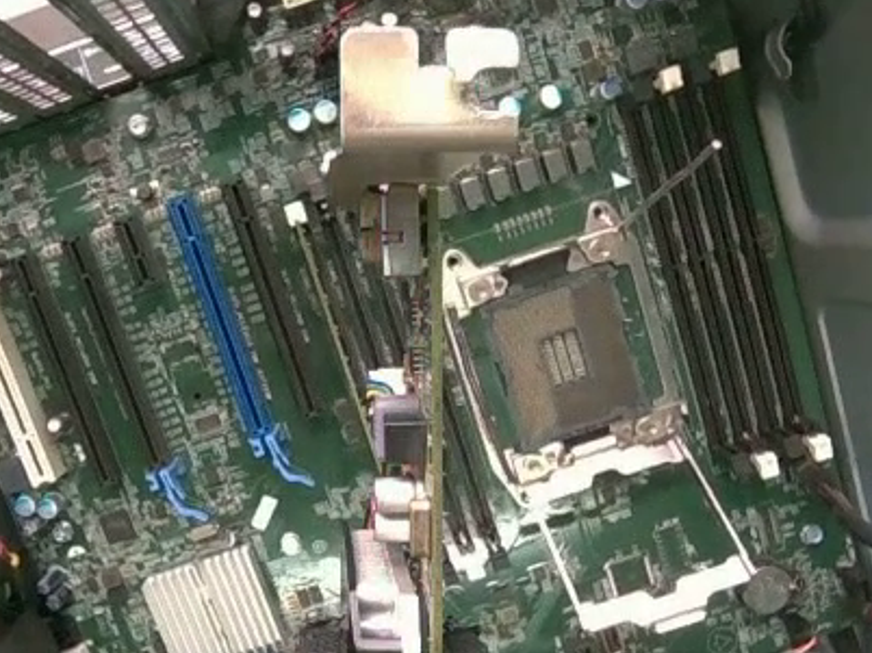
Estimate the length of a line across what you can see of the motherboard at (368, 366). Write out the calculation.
Real size: about 30.5 cm
Edges: (9, 504), (775, 211)
Size in the image = sqrt((775 - 9)^2 + (504 - 211)^2) = 820 px
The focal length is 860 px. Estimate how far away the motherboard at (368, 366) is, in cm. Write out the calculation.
Distance from the camera = focal length * real size / size in the image = 860 * 30.5 / 820 = 32.0 cm
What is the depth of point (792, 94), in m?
0.290
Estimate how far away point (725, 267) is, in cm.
31.3
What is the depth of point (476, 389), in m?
0.321
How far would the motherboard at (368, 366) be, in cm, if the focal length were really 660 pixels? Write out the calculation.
Distance from the camera = focal length * real size / size in the image = 660 * 30.5 / 820 = 24.5 cm
